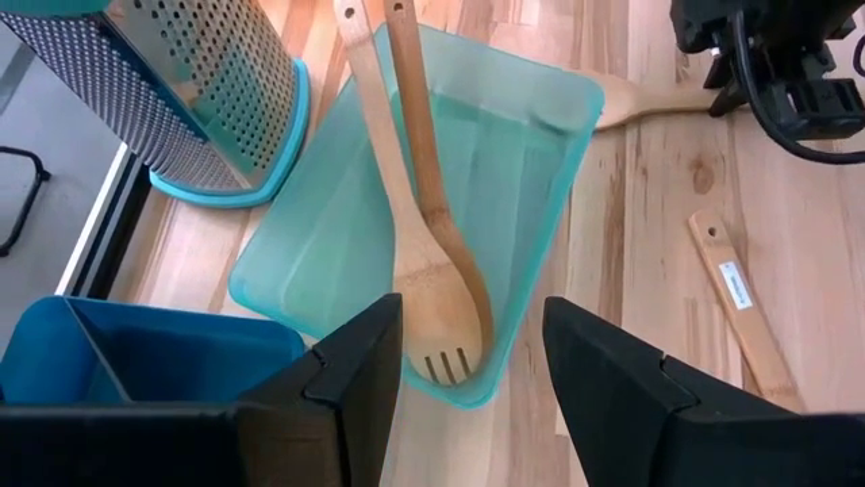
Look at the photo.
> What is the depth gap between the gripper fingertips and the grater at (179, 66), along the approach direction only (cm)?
~17.1 centimetres.
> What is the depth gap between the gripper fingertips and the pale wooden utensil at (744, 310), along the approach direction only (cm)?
~19.9 centimetres.
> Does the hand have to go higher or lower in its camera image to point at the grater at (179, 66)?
Up.
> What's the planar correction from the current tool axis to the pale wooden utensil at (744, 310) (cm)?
Right: 22.4 centimetres / down: 10.3 centimetres.
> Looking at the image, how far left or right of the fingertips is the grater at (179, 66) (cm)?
Left: 15.8 centimetres.
